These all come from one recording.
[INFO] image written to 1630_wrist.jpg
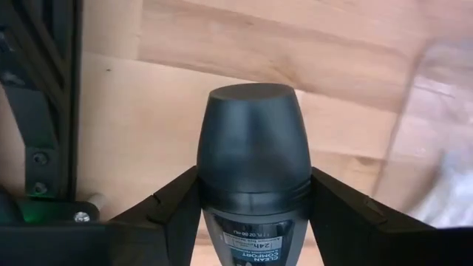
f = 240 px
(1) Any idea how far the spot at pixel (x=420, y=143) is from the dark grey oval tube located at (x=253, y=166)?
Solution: Somewhere around 21.1 centimeters.
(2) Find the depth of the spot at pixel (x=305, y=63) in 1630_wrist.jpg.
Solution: The spot at pixel (x=305, y=63) in 1630_wrist.jpg sits about 18.6 centimeters away.
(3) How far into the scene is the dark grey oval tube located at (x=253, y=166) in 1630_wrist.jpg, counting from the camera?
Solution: I'd say 8.1 centimeters.
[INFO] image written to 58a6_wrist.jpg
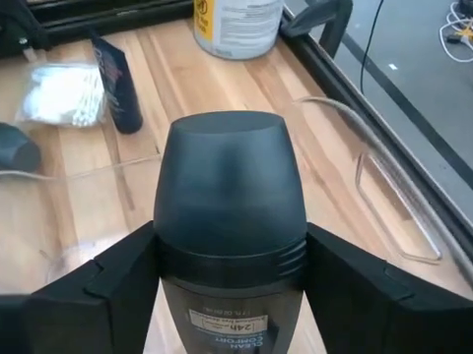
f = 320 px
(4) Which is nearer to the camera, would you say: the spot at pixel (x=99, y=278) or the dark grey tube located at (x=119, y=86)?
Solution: The spot at pixel (x=99, y=278) is nearer.
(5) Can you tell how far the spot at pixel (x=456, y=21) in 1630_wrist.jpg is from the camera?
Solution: Looks like 19.4 centimeters.
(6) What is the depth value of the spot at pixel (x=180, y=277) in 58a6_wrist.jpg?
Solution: 8.6 centimeters from the camera.
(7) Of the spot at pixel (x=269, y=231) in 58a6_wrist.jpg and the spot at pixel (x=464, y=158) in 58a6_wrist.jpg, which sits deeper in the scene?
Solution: That's the spot at pixel (x=464, y=158) in 58a6_wrist.jpg.
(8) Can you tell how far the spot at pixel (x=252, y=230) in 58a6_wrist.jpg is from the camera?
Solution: Maybe 8.1 centimeters.
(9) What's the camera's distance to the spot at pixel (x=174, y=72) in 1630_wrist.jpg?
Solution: Close to 17.5 centimeters.
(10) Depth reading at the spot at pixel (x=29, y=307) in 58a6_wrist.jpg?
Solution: Roughly 3.5 centimeters from the viewpoint.
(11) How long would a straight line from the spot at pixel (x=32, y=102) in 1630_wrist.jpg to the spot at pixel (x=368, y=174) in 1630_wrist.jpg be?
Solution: My estimate is 25.7 centimeters.
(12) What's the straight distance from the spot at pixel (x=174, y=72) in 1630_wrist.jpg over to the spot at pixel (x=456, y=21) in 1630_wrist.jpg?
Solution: Around 23.0 centimeters, point to point.
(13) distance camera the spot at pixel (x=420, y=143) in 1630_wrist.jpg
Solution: Roughly 21.6 centimeters from the viewpoint.
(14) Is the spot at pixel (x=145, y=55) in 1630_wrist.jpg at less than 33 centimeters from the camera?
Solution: Yes
